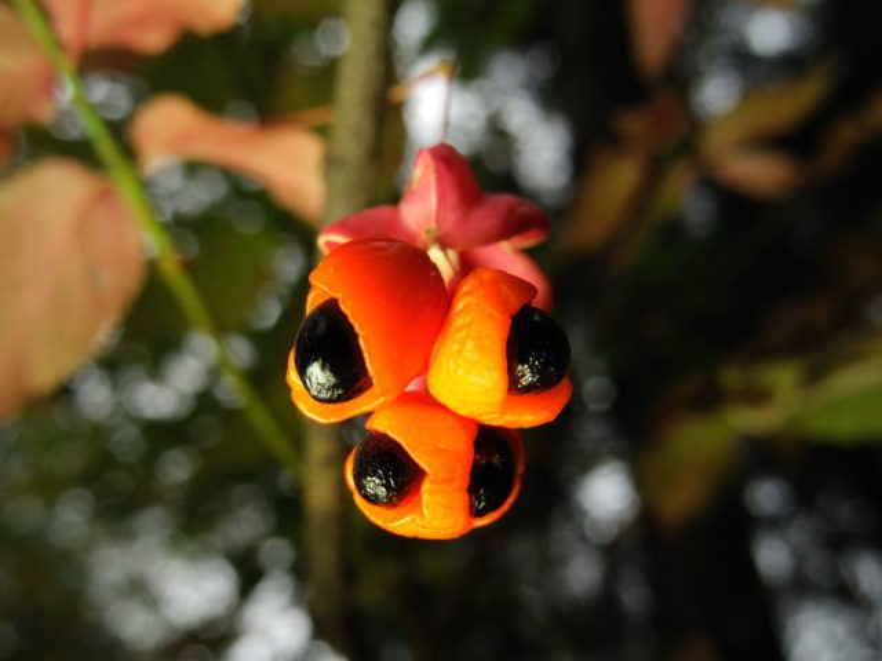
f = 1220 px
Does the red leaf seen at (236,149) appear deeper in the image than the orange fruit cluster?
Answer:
yep
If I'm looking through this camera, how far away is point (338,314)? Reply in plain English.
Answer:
Approximately 2.6 inches.
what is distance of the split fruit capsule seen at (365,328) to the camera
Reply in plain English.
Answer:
2.5 inches.
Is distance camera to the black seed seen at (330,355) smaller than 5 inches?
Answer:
yep
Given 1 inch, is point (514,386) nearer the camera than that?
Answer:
nope
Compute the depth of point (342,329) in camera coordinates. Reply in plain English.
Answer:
2.5 inches.
